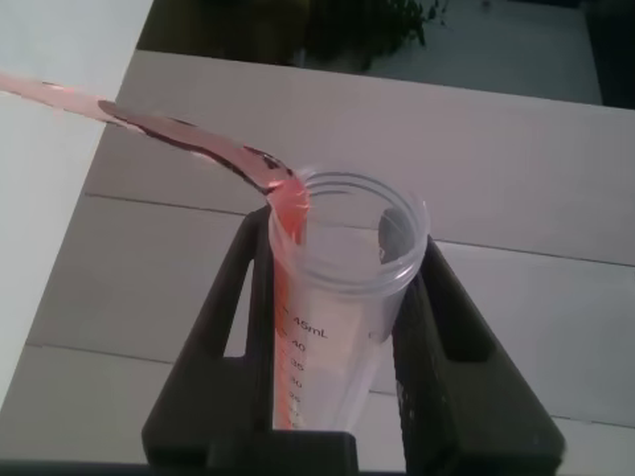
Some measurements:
Can you tell how far the point at 486,61 is from the camera (cm)?
Answer: 290.2 centimetres
From where this photo was taken, how far away is the point at 568,336 (cm)?
Answer: 110.3 centimetres
The point at 285,21 is less than 170 centimetres from camera, true? Write 1 for yes and 0 for no.
Answer: 0
